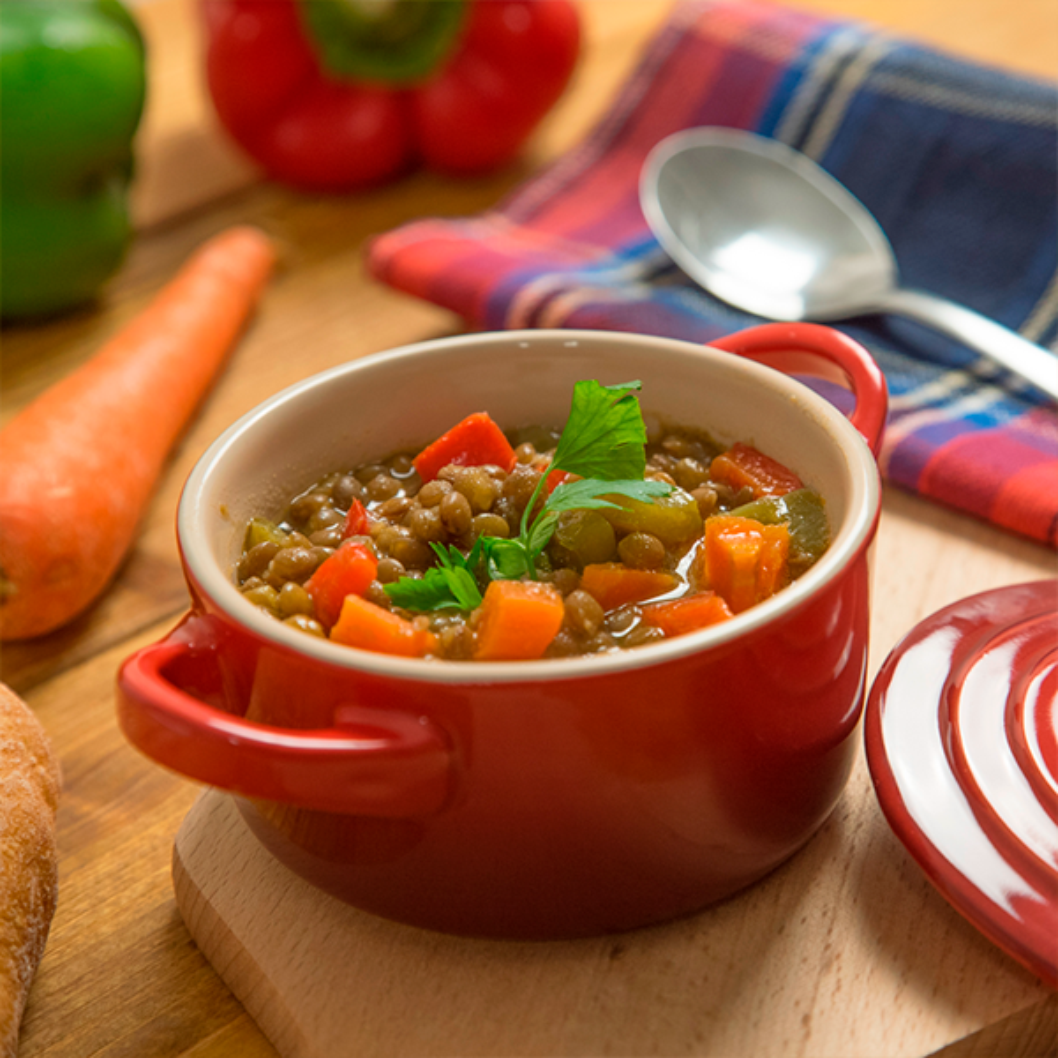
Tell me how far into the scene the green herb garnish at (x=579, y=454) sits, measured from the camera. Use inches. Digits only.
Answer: 11.3
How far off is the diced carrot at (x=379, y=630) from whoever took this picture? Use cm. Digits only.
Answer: 26.4
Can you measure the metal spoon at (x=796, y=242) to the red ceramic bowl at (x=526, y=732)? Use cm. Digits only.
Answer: 21.8
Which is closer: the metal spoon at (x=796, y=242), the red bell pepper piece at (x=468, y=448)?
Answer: red bell pepper piece
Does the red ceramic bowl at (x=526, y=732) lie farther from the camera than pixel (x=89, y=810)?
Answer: No.
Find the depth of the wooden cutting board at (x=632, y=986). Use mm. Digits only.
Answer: 261
